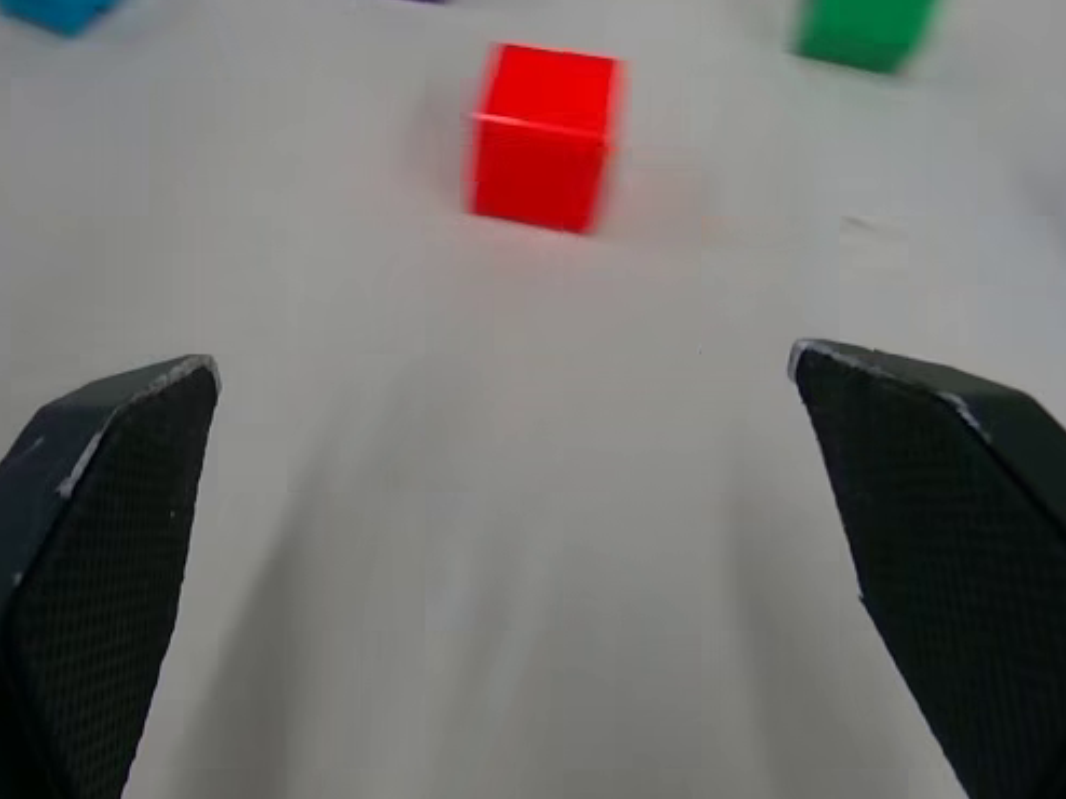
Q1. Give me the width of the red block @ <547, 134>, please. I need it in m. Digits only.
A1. 0.030

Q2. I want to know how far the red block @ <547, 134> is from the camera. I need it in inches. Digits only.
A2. 7.1

